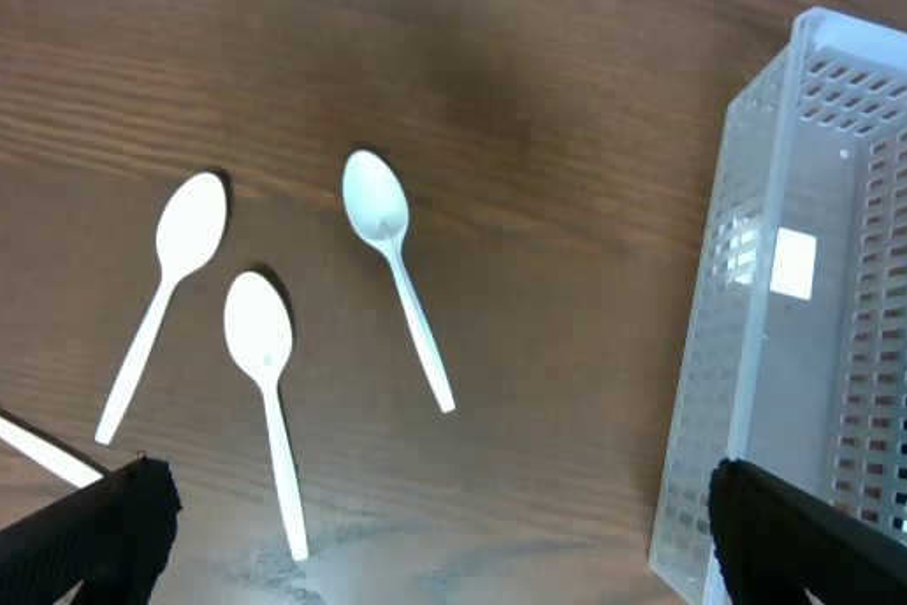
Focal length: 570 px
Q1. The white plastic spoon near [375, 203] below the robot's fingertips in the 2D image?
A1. No.

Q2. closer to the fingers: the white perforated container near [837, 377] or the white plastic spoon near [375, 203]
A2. The white plastic spoon.

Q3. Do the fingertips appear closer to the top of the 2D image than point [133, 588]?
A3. Yes.

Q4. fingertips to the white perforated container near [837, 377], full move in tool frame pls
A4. Right by 10.4 inches, down by 5.6 inches, forward by 9.5 inches.

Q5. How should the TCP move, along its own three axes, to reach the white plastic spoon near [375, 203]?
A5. Left by 1.5 inches, down by 1.4 inches, forward by 10.8 inches.

